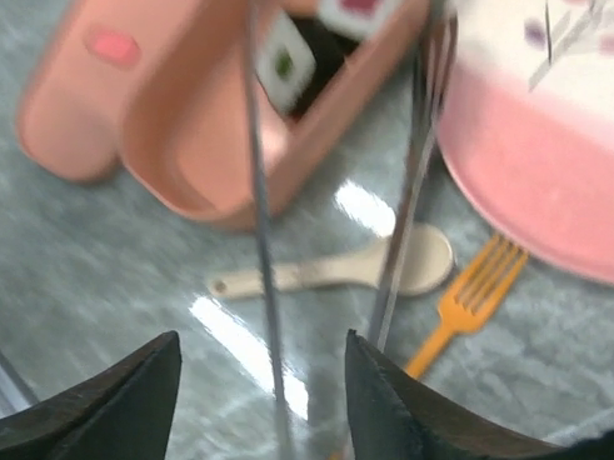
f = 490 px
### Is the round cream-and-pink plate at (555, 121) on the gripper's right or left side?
right

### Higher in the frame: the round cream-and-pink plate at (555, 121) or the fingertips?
the round cream-and-pink plate at (555, 121)

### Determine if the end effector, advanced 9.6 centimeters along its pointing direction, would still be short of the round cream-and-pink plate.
yes

